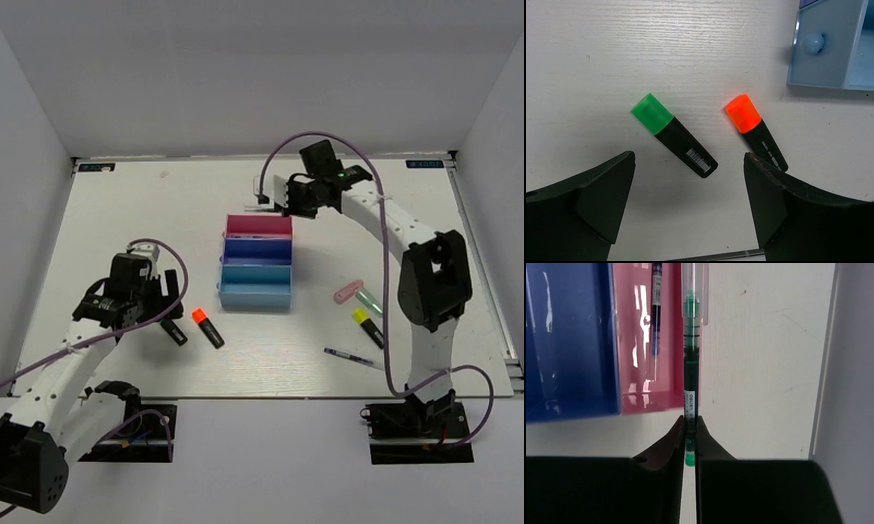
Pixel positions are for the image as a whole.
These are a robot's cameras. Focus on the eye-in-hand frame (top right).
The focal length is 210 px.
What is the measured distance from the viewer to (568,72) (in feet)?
0.624

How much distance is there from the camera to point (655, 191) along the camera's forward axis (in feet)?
0.774

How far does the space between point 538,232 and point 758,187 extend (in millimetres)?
95

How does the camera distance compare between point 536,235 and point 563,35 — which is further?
point 563,35

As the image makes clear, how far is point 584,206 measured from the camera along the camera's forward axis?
85 mm

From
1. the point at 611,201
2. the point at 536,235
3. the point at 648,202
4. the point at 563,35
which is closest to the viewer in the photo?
the point at 536,235

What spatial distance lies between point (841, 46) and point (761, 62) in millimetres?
72

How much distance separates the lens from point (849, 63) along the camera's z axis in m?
0.154

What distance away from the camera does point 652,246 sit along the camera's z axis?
255mm

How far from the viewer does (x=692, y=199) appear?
24.6 centimetres

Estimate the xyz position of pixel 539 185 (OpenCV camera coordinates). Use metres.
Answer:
(-0.157, 0.053, 0.212)

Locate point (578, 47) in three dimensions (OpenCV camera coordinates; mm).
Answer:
(-104, -75, 187)

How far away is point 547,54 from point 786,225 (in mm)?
219

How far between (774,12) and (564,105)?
22.1 cm

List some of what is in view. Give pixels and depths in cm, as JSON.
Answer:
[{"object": "orange-capped highlighter", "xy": [755, 133], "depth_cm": 22.1}, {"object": "light blue tray", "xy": [819, 59], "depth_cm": 18.3}, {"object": "green-capped highlighter", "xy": [672, 136], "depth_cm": 20.7}]

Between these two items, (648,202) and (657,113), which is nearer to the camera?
(657,113)

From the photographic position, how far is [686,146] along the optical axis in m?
0.213

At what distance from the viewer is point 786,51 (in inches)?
8.65
